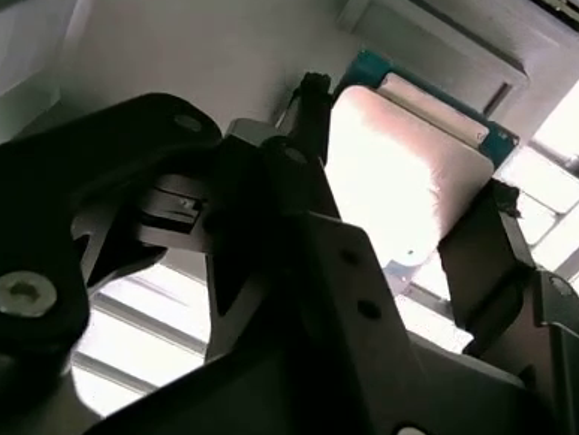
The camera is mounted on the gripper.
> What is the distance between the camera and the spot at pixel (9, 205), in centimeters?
7.7 centimeters
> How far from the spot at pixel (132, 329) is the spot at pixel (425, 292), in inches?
5.1 inches
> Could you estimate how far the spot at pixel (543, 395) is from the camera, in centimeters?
8.3 centimeters
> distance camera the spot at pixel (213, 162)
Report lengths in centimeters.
10.8 centimeters
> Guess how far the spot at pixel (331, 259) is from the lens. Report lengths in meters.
0.084 meters
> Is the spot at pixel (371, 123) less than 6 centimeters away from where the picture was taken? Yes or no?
no
